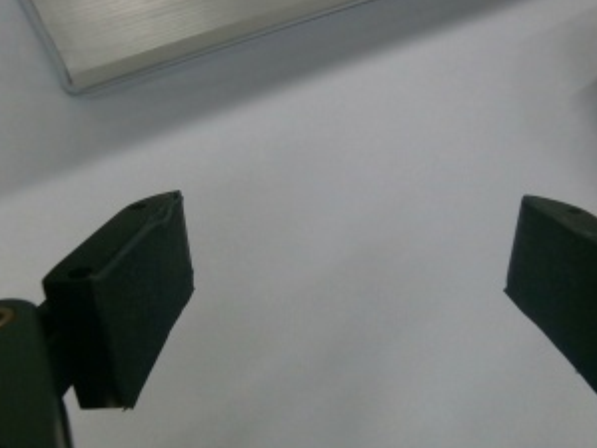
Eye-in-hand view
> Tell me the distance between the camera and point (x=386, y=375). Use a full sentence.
The distance from the camera to point (x=386, y=375) is 165mm.
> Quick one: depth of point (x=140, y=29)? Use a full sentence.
The depth at point (x=140, y=29) is 245mm.
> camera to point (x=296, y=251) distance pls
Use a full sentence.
The distance from the camera to point (x=296, y=251) is 192mm.
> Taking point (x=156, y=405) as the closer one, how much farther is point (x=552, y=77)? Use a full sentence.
The range offset of point (x=552, y=77) beyond point (x=156, y=405) is 108mm.
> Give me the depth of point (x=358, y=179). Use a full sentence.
By my estimate, point (x=358, y=179) is 215mm from the camera.
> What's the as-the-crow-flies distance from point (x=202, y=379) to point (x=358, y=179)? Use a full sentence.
Between point (x=202, y=379) and point (x=358, y=179), the distance is 116mm.
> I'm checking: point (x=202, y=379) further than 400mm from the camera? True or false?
False
